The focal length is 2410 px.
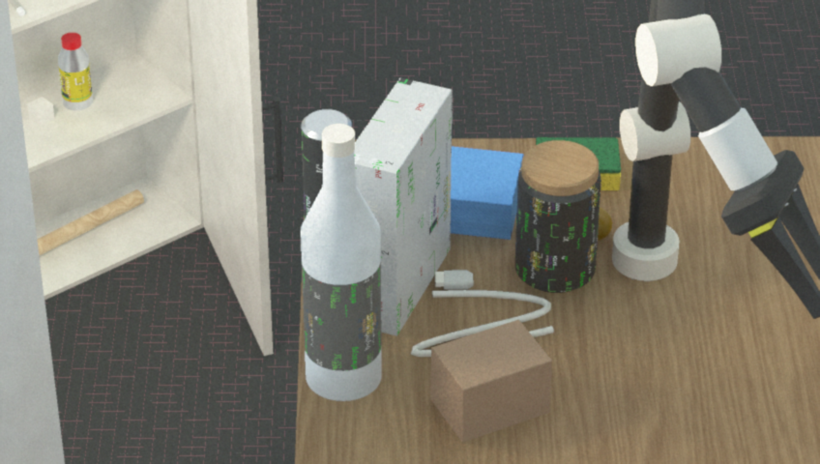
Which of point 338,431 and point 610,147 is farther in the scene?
point 610,147

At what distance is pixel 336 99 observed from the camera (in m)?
4.14

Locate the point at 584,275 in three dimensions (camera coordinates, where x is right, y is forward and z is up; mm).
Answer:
(182, 2507, -46)

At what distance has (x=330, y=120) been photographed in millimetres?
2527

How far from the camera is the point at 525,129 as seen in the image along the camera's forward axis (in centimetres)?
407.3

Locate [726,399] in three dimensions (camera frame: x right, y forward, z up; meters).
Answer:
(0.314, 2.387, -0.166)

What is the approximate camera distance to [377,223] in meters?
2.30

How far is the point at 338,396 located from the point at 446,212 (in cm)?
25.6

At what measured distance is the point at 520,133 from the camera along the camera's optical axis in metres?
4.06

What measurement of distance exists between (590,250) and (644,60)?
48.8cm

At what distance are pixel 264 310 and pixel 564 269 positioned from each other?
114.1 centimetres

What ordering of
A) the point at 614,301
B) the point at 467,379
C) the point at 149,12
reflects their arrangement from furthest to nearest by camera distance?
the point at 149,12 > the point at 614,301 > the point at 467,379

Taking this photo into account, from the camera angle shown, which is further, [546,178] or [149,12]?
[149,12]

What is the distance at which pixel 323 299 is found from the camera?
2.31 meters

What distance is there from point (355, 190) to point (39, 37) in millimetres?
1511

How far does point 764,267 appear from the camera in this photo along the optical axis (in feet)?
8.36

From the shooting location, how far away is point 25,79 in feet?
12.09
